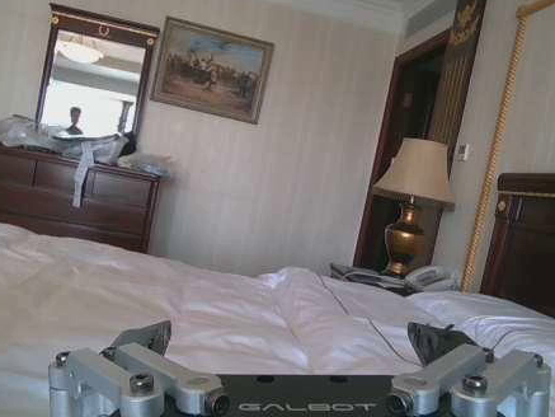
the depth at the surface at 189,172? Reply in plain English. Looks like 3.75 m.
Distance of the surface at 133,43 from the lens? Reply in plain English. Its depth is about 3.57 m.
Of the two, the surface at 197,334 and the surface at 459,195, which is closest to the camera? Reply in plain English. The surface at 197,334, I think.
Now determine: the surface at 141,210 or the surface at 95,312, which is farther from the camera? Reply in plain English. I'd go with the surface at 141,210.
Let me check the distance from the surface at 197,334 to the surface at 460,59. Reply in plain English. Just about 2.51 m.
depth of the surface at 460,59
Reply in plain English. About 2.89 m from the camera.
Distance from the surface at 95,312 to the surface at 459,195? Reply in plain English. About 2.14 m.
